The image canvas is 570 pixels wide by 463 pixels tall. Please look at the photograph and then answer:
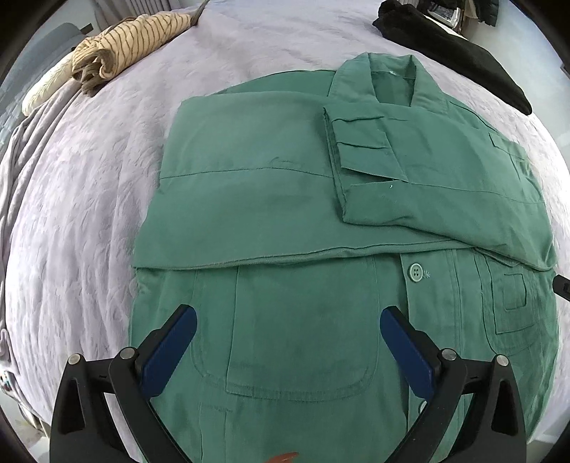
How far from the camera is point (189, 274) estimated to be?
180 millimetres

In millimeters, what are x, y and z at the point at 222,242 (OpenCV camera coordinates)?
(-53, 1, 180)

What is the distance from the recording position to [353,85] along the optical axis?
0.224m

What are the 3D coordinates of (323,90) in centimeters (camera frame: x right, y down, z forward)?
(4.9, -19.4, 23.2)

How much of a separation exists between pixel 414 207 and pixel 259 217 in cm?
13.9

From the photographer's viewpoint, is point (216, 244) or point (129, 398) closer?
point (129, 398)

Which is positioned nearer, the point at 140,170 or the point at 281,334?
the point at 281,334

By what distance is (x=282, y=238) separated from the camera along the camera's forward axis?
0.589 feet

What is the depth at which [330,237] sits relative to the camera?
0.582 ft

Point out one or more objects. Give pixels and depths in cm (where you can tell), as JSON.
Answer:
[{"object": "rolled striped beige garment", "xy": [132, 43]}, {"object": "lilac quilted bedspread", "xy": [89, 185]}, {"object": "black garment", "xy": [456, 53]}, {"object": "green work jacket", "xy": [285, 199], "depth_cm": 18.9}, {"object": "button", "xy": [414, 272], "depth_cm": 16.8}, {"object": "big patch pocket", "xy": [299, 338], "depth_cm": 16.2}]

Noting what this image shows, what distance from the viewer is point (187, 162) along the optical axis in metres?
0.208

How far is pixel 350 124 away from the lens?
0.200 meters

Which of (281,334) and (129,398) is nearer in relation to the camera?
(129,398)

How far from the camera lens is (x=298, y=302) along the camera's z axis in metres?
0.171

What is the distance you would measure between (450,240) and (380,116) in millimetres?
152

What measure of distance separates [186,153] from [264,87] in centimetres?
13.7

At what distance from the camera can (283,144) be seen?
205 mm

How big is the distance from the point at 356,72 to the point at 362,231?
0.237 m
